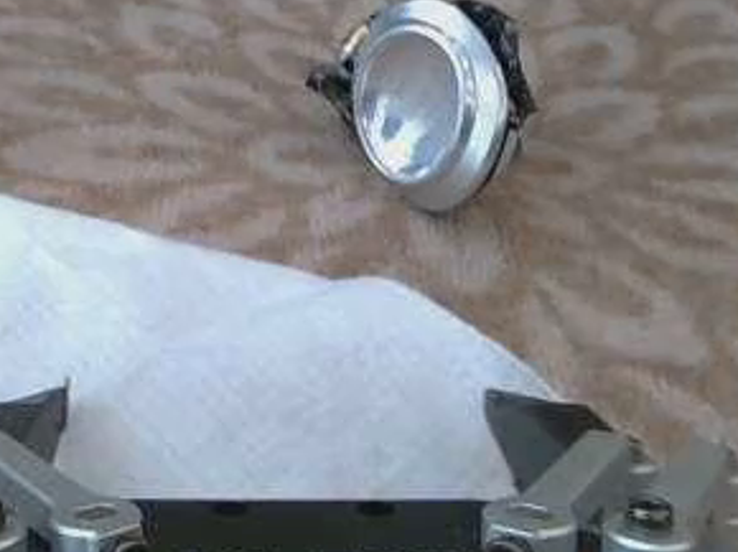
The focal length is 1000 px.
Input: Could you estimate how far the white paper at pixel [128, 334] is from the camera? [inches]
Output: 9.7 inches
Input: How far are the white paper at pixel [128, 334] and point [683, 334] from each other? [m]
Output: 0.153 metres
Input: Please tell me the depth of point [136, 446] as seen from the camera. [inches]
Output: 8.5 inches
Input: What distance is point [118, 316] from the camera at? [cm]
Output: 24.8 centimetres
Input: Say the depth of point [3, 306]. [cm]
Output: 24.6 centimetres
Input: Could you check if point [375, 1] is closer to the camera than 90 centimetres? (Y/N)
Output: Y
